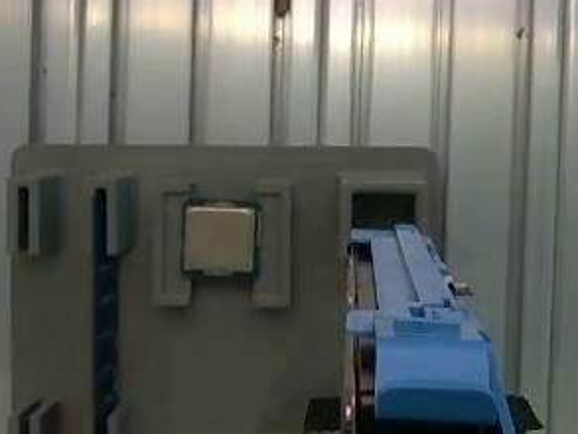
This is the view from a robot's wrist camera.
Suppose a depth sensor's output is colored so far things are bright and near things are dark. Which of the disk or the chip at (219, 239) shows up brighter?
the chip
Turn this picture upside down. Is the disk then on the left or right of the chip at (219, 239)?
left
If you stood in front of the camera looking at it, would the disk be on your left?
yes
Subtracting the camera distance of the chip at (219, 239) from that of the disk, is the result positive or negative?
negative
